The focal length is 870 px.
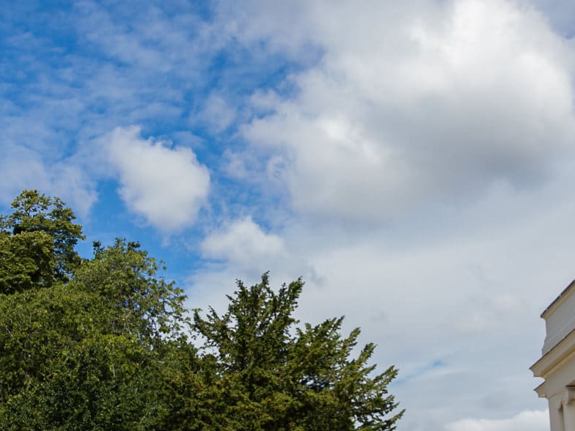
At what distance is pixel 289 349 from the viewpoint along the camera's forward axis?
29.1 meters

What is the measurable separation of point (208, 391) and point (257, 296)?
13.3 feet

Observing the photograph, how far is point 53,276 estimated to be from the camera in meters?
42.2

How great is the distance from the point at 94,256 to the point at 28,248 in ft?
13.2

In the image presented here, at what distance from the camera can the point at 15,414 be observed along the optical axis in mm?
26075

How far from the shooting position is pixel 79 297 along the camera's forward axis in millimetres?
36182

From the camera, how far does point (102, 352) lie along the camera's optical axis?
2789 cm

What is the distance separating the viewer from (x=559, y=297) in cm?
2378

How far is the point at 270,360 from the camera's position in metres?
28.5

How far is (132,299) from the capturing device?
4256cm

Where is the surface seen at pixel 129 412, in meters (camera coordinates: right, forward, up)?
(-4.71, 25.94, -5.90)

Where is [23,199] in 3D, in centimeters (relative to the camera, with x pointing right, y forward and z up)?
(-1318, 4420, 72)

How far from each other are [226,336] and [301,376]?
2.96 metres

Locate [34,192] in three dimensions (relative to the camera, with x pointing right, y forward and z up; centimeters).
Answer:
(-1268, 4453, 110)

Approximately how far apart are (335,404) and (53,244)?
826 inches

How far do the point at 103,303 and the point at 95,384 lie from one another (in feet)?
44.8

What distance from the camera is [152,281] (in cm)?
4389
